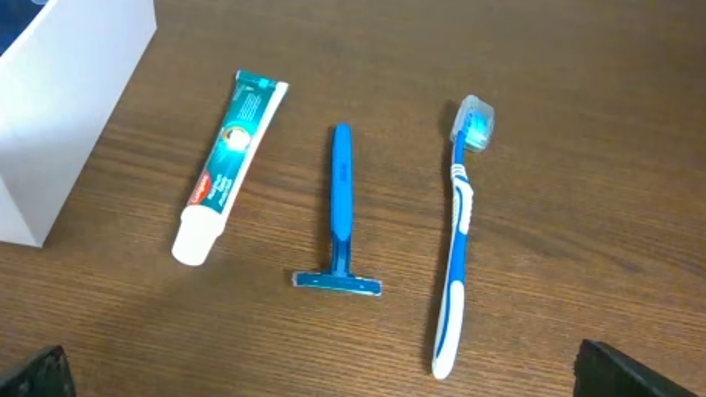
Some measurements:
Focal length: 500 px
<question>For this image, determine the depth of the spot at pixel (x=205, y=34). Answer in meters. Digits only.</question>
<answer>0.35</answer>
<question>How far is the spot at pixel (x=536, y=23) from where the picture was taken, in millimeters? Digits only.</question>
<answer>444</answer>
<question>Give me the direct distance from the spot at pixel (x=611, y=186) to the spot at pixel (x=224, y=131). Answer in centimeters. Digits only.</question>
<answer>25</answer>
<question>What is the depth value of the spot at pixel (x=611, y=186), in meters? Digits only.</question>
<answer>0.33</answer>
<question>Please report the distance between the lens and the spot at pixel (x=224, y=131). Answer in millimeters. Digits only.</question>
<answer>277</answer>
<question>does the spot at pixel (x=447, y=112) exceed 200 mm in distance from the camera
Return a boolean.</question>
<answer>true</answer>
